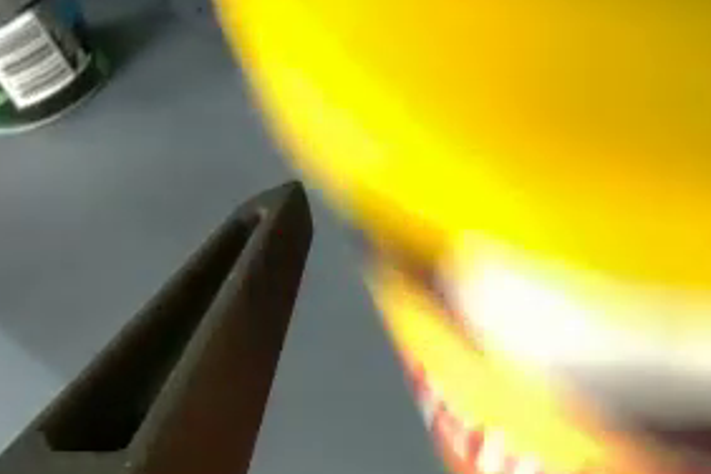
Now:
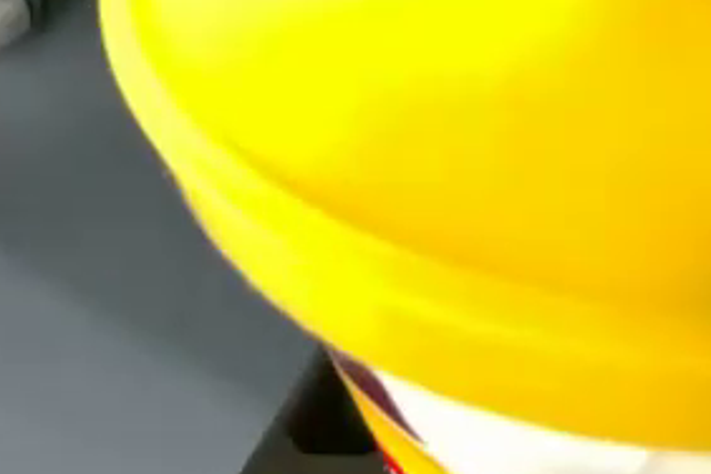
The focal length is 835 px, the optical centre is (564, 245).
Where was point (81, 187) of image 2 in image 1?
[106, 267]
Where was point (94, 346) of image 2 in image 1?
hidden
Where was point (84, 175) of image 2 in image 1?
[111, 253]
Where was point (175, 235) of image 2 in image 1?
hidden
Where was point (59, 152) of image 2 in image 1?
[89, 227]
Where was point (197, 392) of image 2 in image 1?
out of view
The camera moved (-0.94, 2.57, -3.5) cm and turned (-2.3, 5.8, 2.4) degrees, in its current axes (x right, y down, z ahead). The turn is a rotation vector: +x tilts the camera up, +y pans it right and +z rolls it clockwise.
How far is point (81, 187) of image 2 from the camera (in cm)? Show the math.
In image 1: (106, 267)
Lens distortion: small
Without the rotation = (106, 267) rotated by (2.3, -5.8, -2.4) degrees = (-10, 256)
Parallax in x = -10 - 81 = -91 px
Pixels from centre = -10 - 564 = -574 px
Depth = (focal length * move right - pixels from centre * move ahead) / parallax = (835 * (-0.94) - (-574) * (-3.5)) / (-91) = (-784.9 - 2009) / (-91) = -2793.9 / (-91) = 30.7 cm
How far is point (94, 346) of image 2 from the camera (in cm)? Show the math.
In image 1: hidden, so can't triangulate
Depth ~ 27.2 cm
